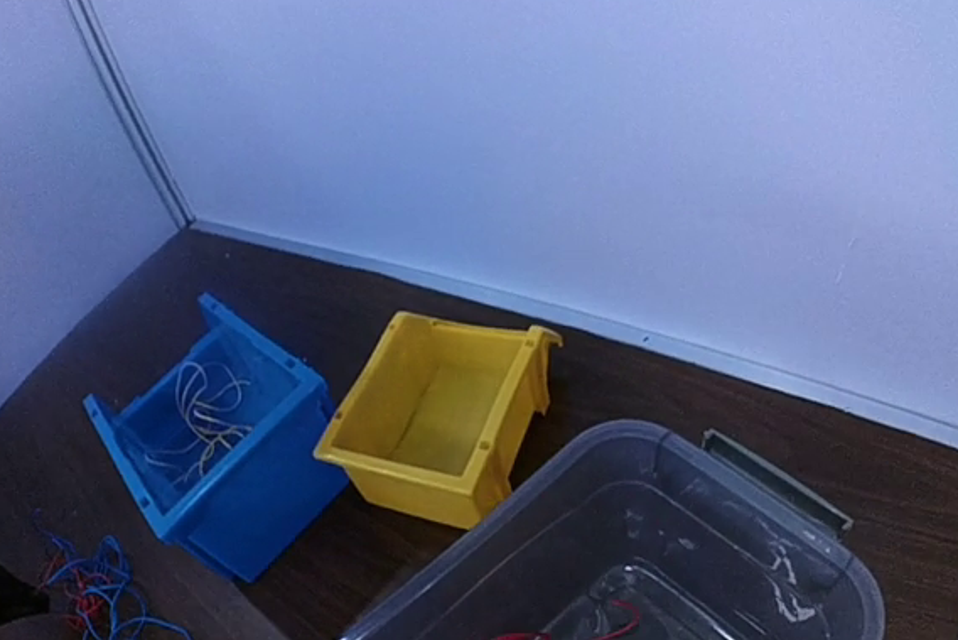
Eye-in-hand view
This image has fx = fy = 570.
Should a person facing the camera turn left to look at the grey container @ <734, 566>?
Yes
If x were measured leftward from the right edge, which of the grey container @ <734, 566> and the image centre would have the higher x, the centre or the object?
The centre
